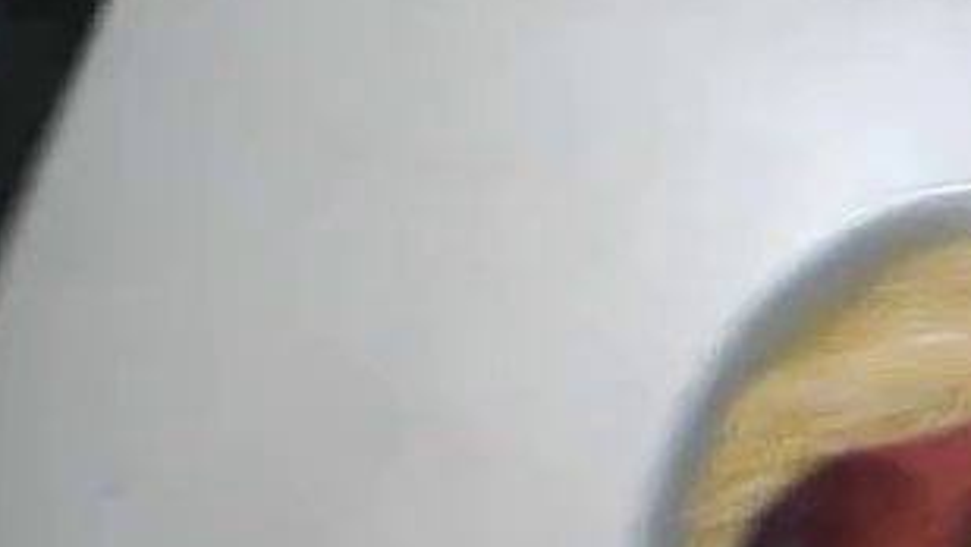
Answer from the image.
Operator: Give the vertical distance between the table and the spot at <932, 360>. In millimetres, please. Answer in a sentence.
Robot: Its height is 45 mm.
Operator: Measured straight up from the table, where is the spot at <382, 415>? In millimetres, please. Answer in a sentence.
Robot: Its height is 0 mm.
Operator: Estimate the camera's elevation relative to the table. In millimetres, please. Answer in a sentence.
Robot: It's 255 mm up.
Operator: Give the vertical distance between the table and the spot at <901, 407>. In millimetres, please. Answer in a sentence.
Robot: It's 44 mm up.
